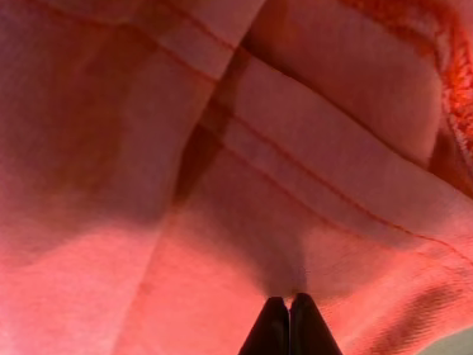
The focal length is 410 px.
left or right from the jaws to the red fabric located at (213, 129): Left
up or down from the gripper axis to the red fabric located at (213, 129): Up
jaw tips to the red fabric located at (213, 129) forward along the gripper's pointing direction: 1.2 centimetres
